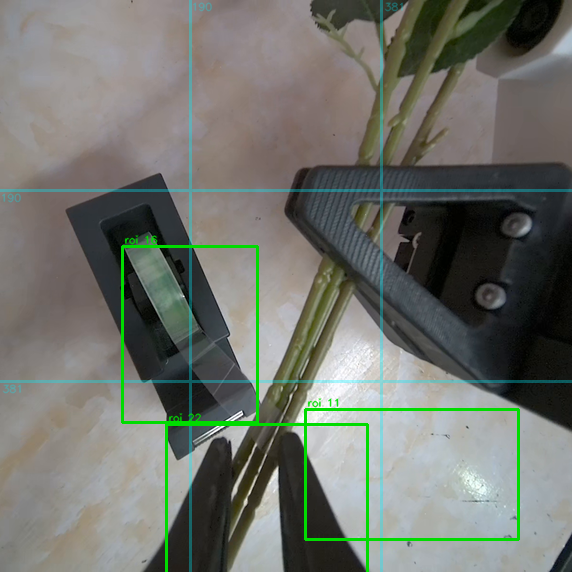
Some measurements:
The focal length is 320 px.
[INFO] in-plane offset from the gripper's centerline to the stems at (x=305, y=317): 17 mm right, 34 mm up
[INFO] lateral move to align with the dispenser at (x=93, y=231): 67 mm left
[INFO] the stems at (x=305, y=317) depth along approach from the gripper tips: 19 mm
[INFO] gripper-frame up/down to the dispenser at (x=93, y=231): 42 mm up
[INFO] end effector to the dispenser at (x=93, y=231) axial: 67 mm
